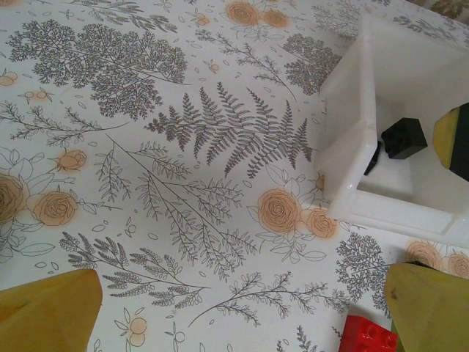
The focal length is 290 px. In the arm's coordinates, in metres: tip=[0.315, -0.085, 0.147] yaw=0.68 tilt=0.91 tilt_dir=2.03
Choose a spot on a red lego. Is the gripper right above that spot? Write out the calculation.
Red lego: at (370, 333)
Where the gripper would land: (195, 296)
Error right in the image ≈ 0.129 m
Error up in the image ≈ -0.027 m
Image right, in the arm's axes = (cos(yaw), sin(yaw)) = (cos(0.68), sin(0.68)) = (0.778, 0.629)
Image up, in the arm's axes = (-sin(yaw), cos(yaw)) = (-0.629, 0.778)
Move = error right * image right + error up * image up = 0.129 * (0.778, 0.629) + (-0.027) * (-0.629, 0.778) = (0.117, 0.060) m
New position = tip + move = (0.315, -0.085) + (0.117, 0.060) = (0.432, -0.025) m
Distance to move = sqrt(0.117^2 + 0.060^2) = 0.131 m
Lined up (within 0.02 m)? 0.131 >= 0.02, so no
